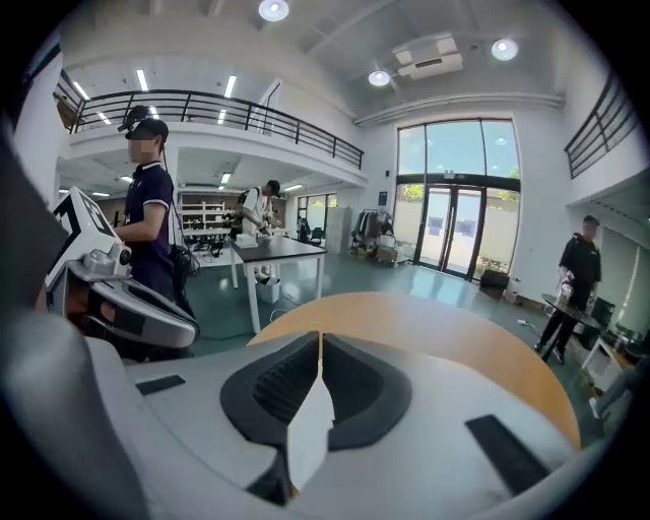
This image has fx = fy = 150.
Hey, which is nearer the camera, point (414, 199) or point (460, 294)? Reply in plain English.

The nearer one is point (460, 294).

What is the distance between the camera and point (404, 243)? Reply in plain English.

About 4.25 m from the camera.

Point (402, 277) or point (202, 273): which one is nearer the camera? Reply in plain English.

Point (202, 273), I think.

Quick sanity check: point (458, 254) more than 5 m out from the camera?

Nope.

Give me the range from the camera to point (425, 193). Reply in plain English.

3.65 m from the camera.

